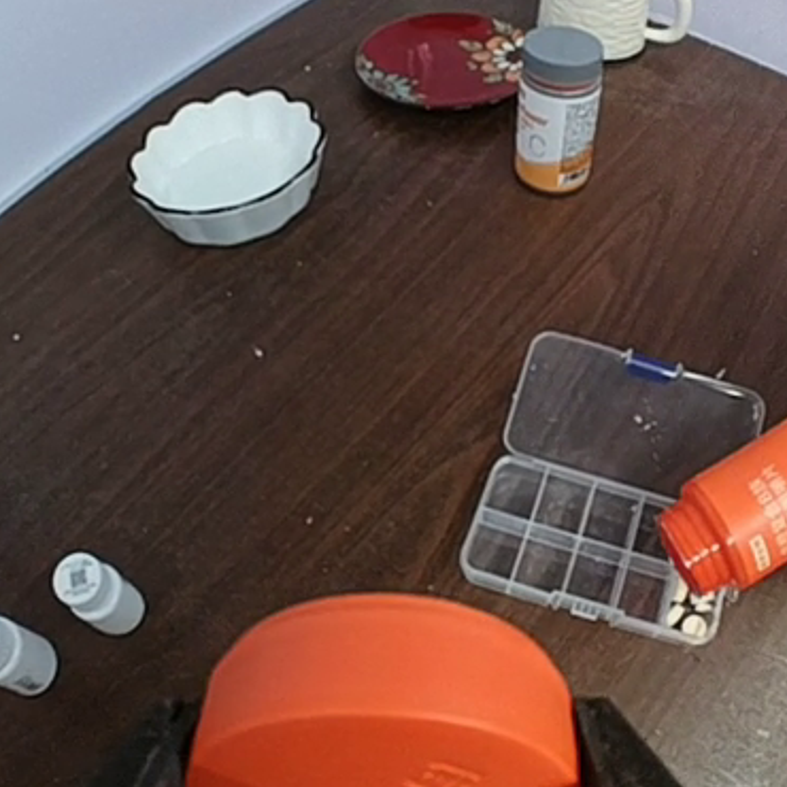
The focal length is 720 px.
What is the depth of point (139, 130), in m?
0.571
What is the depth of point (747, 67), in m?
0.566
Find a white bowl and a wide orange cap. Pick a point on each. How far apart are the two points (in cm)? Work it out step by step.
White bowl: at (224, 173), depth ≈ 50.7 cm
Wide orange cap: at (390, 726), depth ≈ 6.9 cm
Offset in the image plane ≈ 21.5 cm
Depth offset = 50.7 − 6.9 = 43.8 cm
Straight-line distance = √(offset in the image plane² + depth offset²) = √(21.5² + 43.8²) = 48.8 cm
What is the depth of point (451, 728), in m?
0.069
